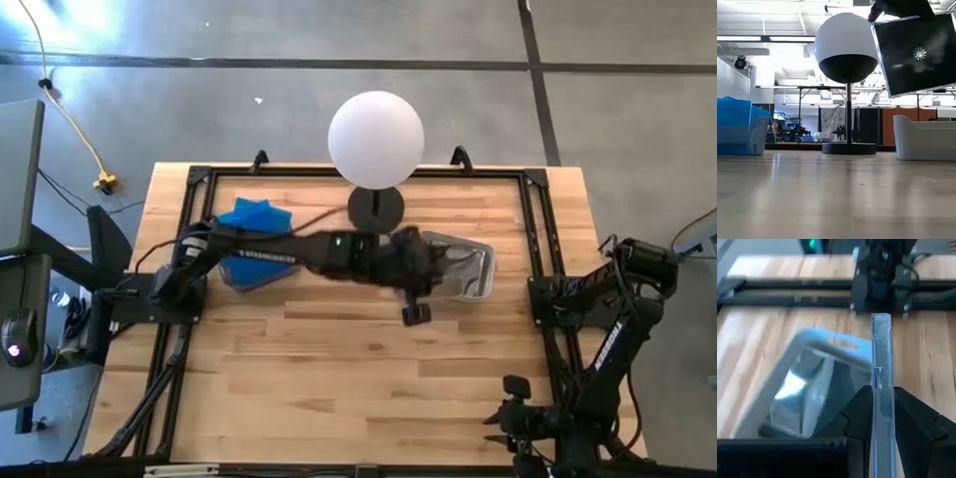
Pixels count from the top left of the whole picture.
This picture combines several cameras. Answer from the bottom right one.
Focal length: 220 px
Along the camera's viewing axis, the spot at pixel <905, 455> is 7.9 centimetres out.
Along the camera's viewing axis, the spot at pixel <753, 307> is 54.4 centimetres out.
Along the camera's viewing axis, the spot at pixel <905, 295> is 40.7 centimetres out.
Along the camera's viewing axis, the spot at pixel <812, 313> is 49.6 centimetres out.
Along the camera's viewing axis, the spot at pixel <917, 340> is 43.3 centimetres out.
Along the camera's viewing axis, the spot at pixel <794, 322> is 49.1 centimetres out.
